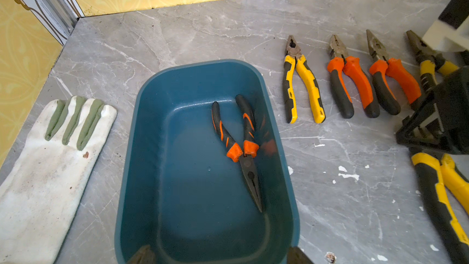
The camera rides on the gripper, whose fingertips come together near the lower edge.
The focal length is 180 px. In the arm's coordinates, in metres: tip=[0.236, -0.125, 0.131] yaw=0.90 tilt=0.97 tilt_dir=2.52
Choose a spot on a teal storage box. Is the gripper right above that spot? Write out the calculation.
Teal storage box: at (134, 164)
Spot straight below the gripper: (225, 257)
Error right in the picture ≈ -0.096 m
Error up in the picture ≈ 0.085 m
Picture right, in the arm's axes = (cos(yaw), sin(yaw)) = (cos(0.90), sin(0.90)) = (0.622, 0.783)
Picture up, in the arm's axes = (-sin(yaw), cos(yaw)) = (-0.783, 0.622)
Move = error right · picture right + error up · picture up = -0.096 · (0.622, 0.783) + 0.085 · (-0.783, 0.622) = (-0.126, -0.022) m
Goal = tip + move = (0.236, -0.125) + (-0.126, -0.022) = (0.110, -0.147) m
Length of the move = √((-0.126)² + (-0.022)²) = 0.128 m
Lined up (within 0.02 m)? 0.128 ≥ 0.02, so no
